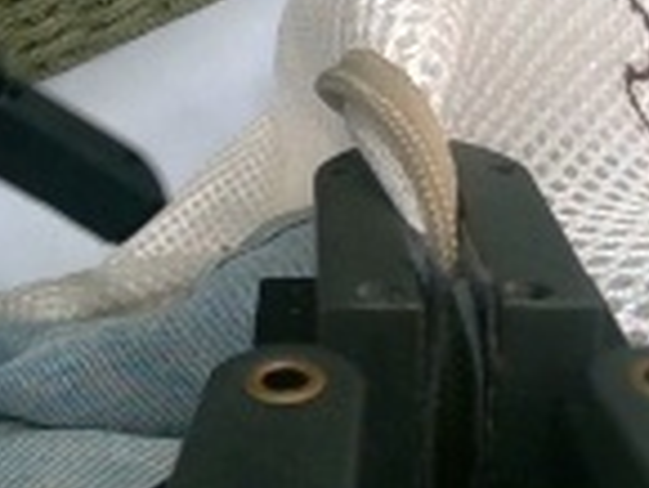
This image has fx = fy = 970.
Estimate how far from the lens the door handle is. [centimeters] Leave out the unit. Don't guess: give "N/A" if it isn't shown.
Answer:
N/A
Find the braided beige drawstring. Give the pixel, then the depth in centimeters. Don't guess: give "N/A" if it isn't shown.
Answer:
column 396, row 114, 11.2 cm
Looking at this photo, what's the depth of the surface at column 405, row 293 in centimeters? Leave out the unit.
Answer:
8.3
Which has the larger distance to the camera, the surface at column 100, row 454 or the surface at column 391, row 315?
Answer:
surface at column 100, row 454
